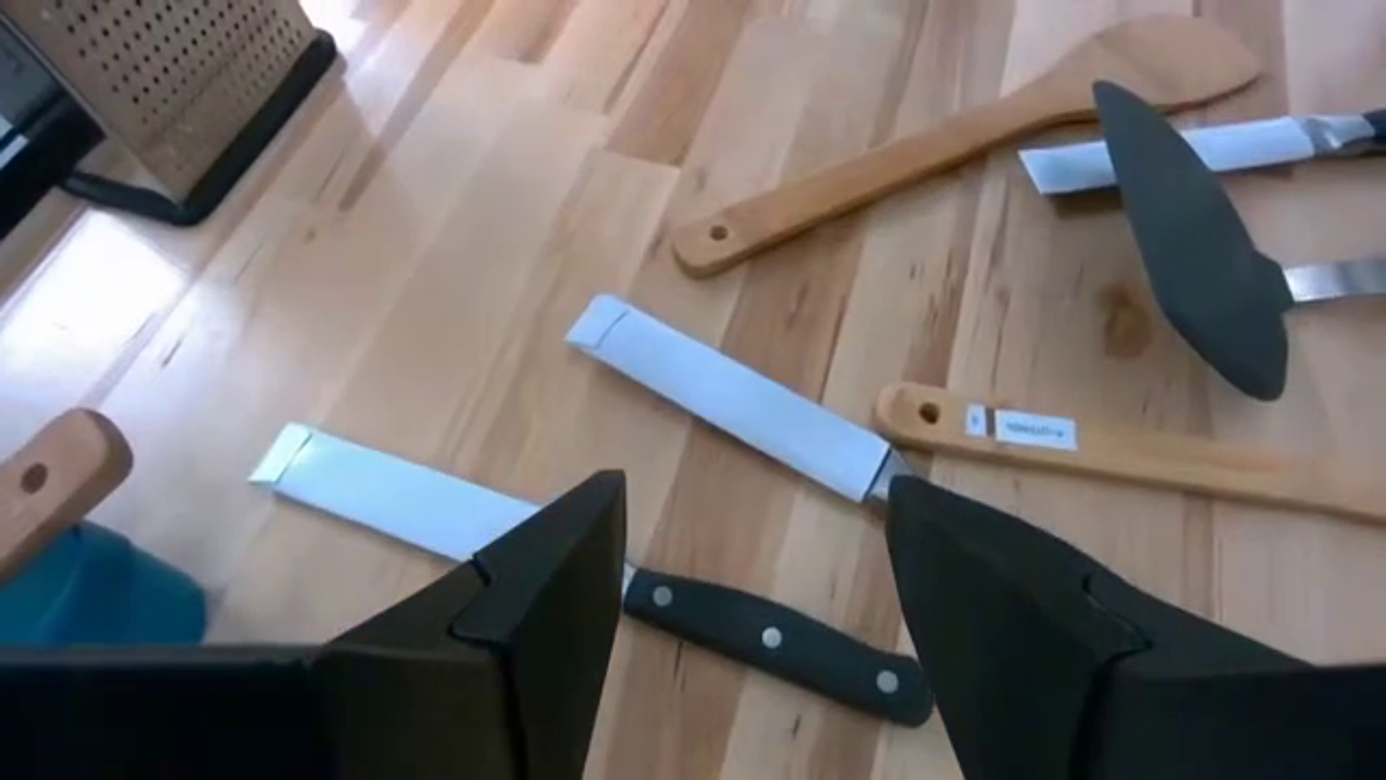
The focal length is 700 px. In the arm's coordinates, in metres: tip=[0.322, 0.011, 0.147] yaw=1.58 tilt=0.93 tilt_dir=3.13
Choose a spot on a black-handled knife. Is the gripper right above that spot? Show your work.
Black-handled knife: at (772, 640)
Going straight down, the gripper lands at: (723, 691)
Error right in the picture ≈ 0.015 m
Error up in the picture ≈ 0.012 m
Picture right, in the arm's axes = (cos(yaw), sin(yaw)) = (cos(1.58), sin(1.58)) = (-0.009, 1.000)
Picture up, in the arm's axes = (-sin(yaw), cos(yaw)) = (-1.000, -0.009)
Move = error right × picture right + error up × picture up = 0.015 × (-0.009, 1.000) + 0.012 × (-1.000, -0.009) = (-0.012, 0.015) m
New position = tip + move = (0.322, 0.011) + (-0.012, 0.015) = (0.310, 0.026) m
Length of the move = √((-0.012)² + 0.015²) = 0.019 m
Lined up (within 0.02 m)? 0.019 < 0.02, so yes
